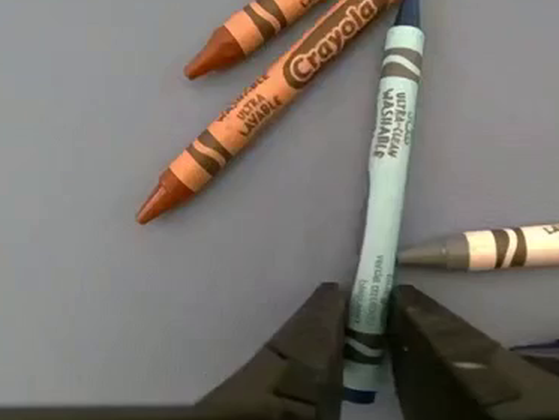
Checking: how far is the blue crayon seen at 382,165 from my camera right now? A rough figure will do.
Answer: 10 centimeters
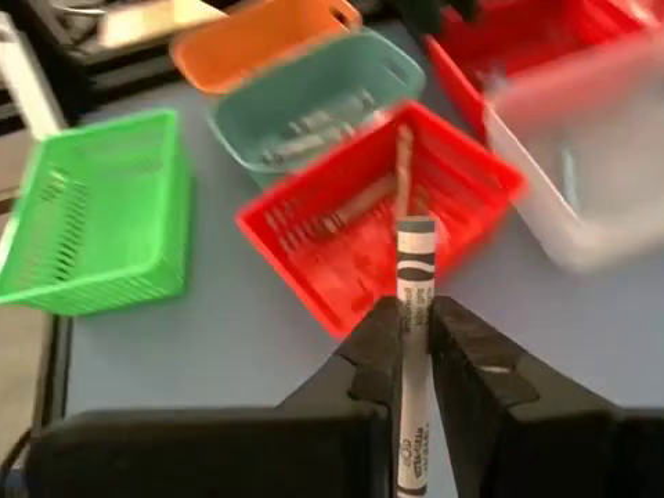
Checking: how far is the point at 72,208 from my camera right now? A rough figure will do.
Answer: 38 centimeters
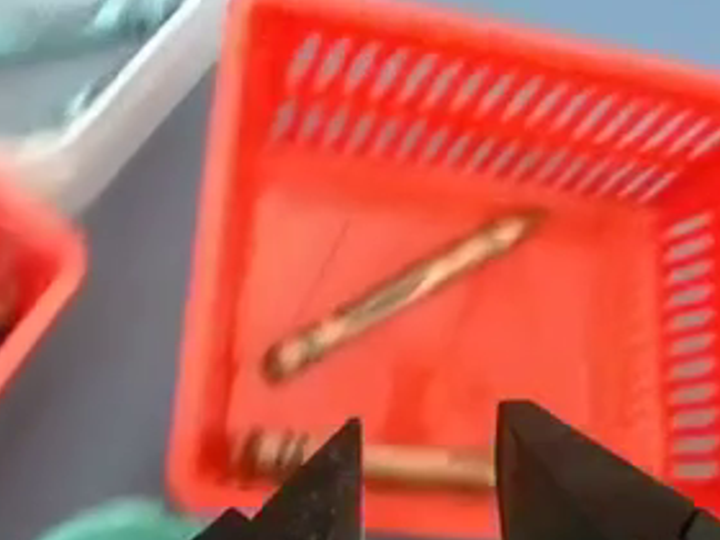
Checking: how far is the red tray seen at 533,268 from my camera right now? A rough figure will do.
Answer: 24 centimeters
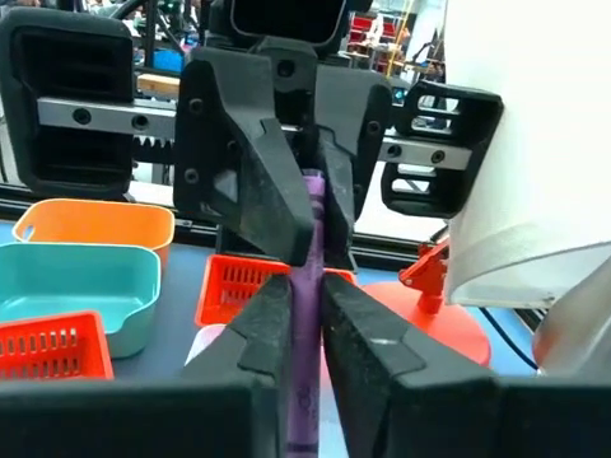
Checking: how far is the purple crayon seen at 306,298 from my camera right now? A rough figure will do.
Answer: 10 centimeters
